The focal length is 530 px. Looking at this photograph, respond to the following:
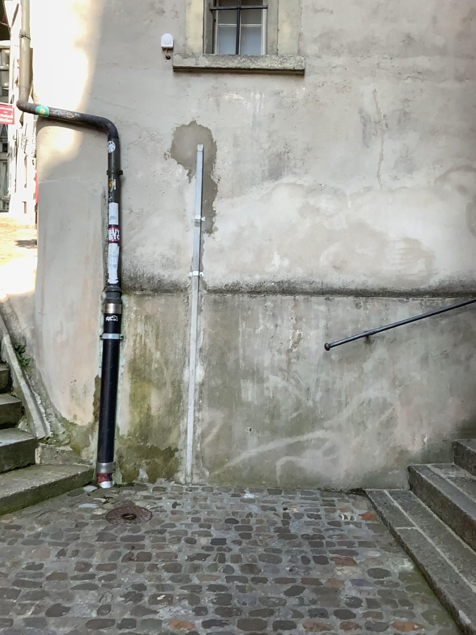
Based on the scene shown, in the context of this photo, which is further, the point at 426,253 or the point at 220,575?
the point at 426,253

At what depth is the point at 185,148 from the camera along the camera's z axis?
371 cm

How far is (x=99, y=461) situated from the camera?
3.49m

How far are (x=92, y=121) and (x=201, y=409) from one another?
2140 mm

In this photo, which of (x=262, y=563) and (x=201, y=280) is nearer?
(x=262, y=563)

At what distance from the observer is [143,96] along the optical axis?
3723mm

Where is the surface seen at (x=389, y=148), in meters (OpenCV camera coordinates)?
(1.06, -1.17, 3.73)

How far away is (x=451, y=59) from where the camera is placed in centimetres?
371

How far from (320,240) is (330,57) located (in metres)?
1.29

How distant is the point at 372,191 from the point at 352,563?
7.90 feet

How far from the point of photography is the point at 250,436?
11.6 ft

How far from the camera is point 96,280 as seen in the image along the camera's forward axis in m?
3.63

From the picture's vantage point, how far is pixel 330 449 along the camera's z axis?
11.6 feet

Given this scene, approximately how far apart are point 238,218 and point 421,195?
4.26 ft

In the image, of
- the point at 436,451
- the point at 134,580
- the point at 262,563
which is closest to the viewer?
the point at 134,580

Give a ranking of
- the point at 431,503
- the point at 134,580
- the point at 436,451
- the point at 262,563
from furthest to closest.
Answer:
the point at 436,451 → the point at 431,503 → the point at 262,563 → the point at 134,580

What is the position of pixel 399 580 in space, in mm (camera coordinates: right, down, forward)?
(732, 1210, 2420)

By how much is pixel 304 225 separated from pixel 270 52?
48.9 inches

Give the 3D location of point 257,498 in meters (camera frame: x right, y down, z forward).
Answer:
(0.12, 1.13, 3.26)

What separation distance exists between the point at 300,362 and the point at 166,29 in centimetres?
249

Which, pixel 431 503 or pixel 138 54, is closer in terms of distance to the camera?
pixel 431 503

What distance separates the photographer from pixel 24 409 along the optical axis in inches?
146

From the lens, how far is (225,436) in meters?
3.54
